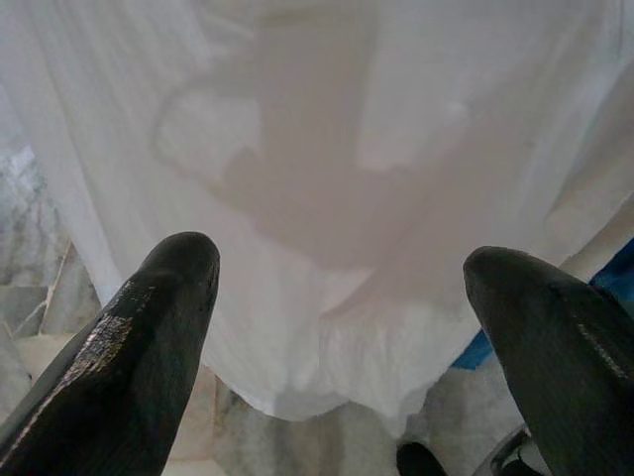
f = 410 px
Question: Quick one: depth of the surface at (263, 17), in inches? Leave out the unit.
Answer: 7.3

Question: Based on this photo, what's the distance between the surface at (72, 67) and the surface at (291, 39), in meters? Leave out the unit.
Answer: 0.145

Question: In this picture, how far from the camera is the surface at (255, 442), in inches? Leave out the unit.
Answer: 27.0

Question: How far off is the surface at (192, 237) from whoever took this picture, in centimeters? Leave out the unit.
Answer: 9.8

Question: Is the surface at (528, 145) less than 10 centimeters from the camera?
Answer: no

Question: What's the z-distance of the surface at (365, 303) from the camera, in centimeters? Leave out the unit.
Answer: 33.6

